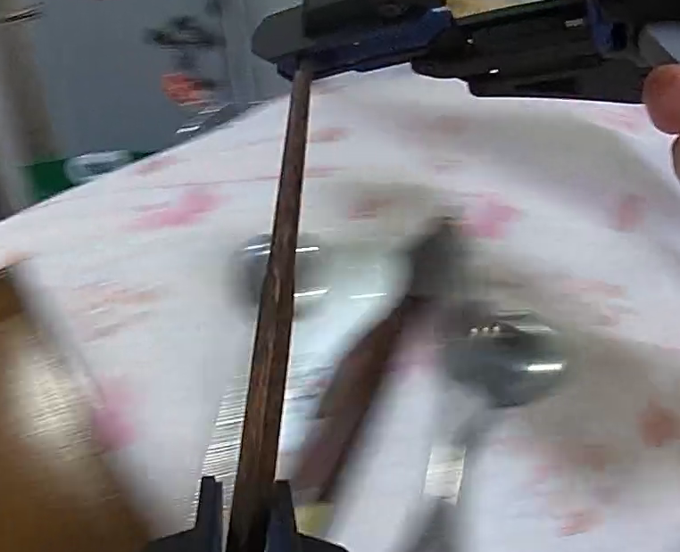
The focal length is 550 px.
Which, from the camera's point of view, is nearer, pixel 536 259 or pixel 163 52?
pixel 536 259

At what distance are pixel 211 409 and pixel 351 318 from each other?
0.089 meters

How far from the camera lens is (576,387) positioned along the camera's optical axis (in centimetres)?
24.7

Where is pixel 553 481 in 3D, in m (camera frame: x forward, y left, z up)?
(0.205, -0.092, -0.081)

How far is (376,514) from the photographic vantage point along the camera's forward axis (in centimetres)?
19.2

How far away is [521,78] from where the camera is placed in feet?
0.593

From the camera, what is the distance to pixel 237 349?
0.855 ft

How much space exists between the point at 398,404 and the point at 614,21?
0.575ft

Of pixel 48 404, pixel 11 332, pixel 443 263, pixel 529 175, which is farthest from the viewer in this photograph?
pixel 529 175

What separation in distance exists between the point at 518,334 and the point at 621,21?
0.566ft

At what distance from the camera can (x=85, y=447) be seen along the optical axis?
19.8 centimetres

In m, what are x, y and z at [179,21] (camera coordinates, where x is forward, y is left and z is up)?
(0.916, 0.274, 0.483)

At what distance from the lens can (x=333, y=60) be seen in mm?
167

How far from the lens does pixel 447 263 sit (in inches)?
12.57

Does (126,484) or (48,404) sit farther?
(48,404)

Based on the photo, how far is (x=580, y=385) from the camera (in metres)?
0.248

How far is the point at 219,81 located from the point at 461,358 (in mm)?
926

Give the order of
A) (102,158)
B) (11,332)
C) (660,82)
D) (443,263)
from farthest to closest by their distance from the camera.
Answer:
(102,158) → (443,263) → (11,332) → (660,82)

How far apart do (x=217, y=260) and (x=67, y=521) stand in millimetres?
183

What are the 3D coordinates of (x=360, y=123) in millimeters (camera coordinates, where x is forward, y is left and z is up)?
(464, -20, 132)

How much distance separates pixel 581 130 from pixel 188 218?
27.3cm

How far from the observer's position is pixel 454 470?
20.9 cm

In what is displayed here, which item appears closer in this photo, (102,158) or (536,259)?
(536,259)
